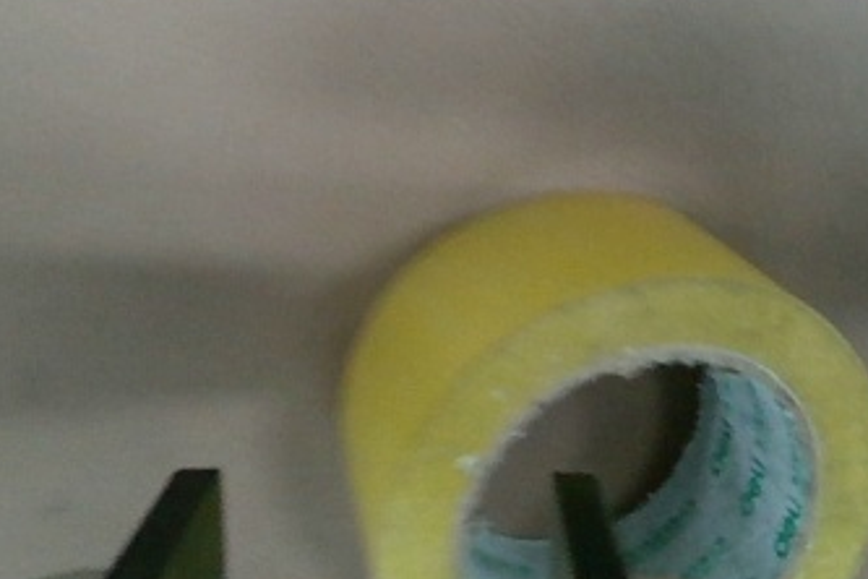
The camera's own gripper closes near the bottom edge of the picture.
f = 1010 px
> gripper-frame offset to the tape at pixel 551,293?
2.9 cm right, 4.1 cm up, 2.0 cm forward
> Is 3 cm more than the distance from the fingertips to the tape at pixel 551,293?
no
